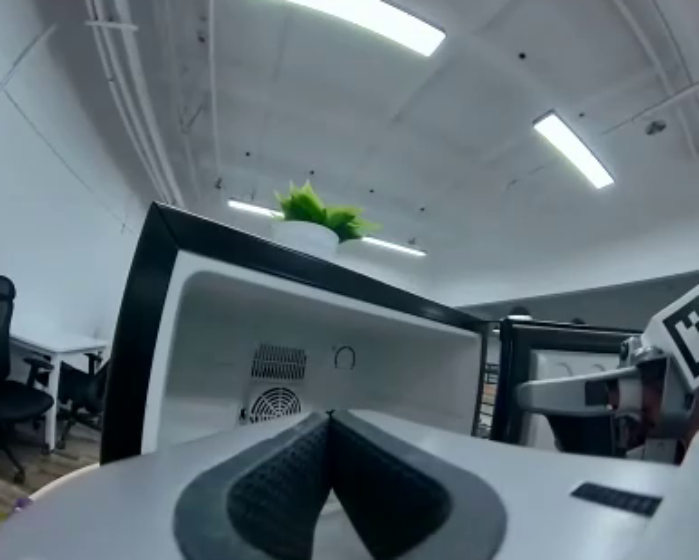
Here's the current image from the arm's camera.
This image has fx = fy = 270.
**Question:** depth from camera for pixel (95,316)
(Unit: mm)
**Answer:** 2347

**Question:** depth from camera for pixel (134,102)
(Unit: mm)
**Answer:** 1607

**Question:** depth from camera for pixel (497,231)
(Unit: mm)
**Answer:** 4194

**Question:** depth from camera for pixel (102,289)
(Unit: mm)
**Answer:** 2430

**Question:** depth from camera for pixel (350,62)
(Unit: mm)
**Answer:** 2157

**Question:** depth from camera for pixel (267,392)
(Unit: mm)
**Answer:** 355

